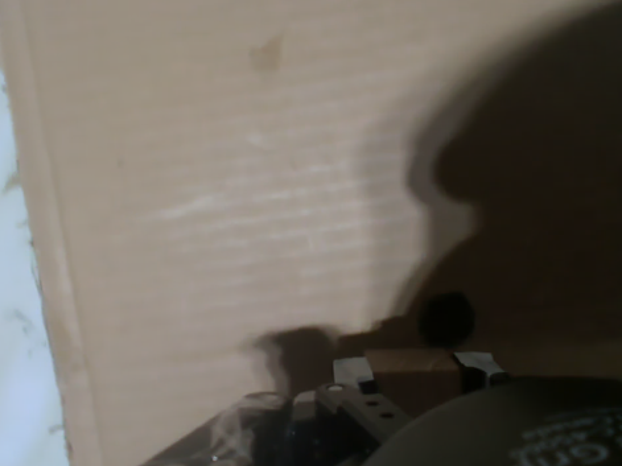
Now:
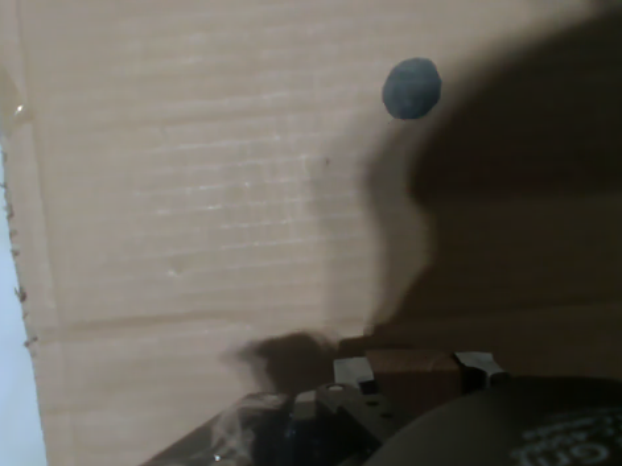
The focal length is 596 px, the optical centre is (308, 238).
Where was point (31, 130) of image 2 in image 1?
[89, 389]
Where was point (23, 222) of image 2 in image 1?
out of view
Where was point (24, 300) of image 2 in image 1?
out of view
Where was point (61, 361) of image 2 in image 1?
out of view
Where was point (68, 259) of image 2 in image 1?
out of view
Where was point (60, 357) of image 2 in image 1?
out of view
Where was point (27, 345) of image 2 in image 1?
out of view
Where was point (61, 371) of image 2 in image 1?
out of view
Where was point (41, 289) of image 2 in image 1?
out of view
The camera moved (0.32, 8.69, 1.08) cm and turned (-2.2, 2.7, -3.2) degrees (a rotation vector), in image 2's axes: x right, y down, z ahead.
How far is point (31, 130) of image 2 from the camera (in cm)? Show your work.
Same point in image 1: (89, 389)
Lens distortion: small
With the camera's turn undone = (89, 389) rotated by (2.2, -2.7, 3.2) degrees = (51, 354)
Shift in y = 354 − 130 = 224 px
Pixels from centre = 354 − 238 = 116 px
Depth = (focal length × move down − pixels from centre × move ahead) ÷ shift = (596 × 8.69 − 116 × 1.08) ÷ 224 = (5179.24 − 125.28) ÷ 224 = 5053.96 ÷ 224 = 22.6 cm
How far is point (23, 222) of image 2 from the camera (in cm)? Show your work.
Same point in image 1: out of view, so can't triangulate
Depth ≈ 23.1 cm
